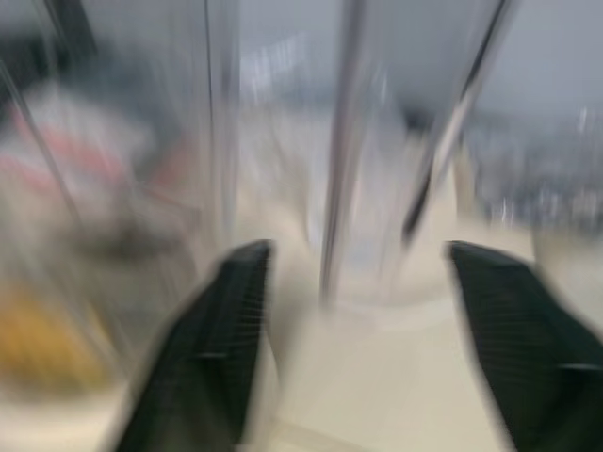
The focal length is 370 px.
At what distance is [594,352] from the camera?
0.196 feet

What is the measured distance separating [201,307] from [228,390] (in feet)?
0.051

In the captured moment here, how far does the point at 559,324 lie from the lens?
0.064 meters

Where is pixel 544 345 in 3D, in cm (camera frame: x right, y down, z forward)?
(4.2, 2.1, 6.3)

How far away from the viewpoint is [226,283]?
0.074 meters

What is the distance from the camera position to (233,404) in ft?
0.222

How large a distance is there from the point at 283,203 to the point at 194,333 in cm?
29.0

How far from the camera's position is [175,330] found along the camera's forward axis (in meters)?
0.065

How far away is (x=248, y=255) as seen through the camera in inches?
3.34

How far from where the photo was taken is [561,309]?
67 millimetres

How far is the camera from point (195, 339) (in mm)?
62

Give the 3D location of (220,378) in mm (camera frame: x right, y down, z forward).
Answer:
(-13, 26, 62)

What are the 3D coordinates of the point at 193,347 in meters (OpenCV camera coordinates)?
(-0.017, 0.020, 0.061)

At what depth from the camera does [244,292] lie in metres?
0.071
